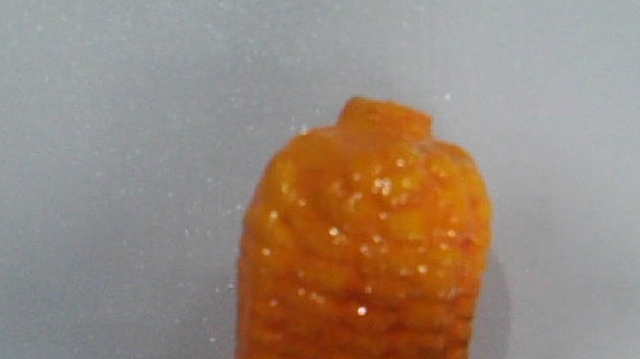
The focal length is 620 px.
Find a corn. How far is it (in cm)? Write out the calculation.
Position in the image: (366, 241)
Edge pixels: (238, 332), (468, 340)
Size in pixels = √((468 − 238)² + (340 − 332)²) = 230 px
Real size ≈ 3.9 cm
Depth = focal length × real size ÷ size in pixels = 620 × 3.9 ÷ 230 = 10.5 cm
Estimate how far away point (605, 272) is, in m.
0.142
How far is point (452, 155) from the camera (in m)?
0.105
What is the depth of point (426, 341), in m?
0.101
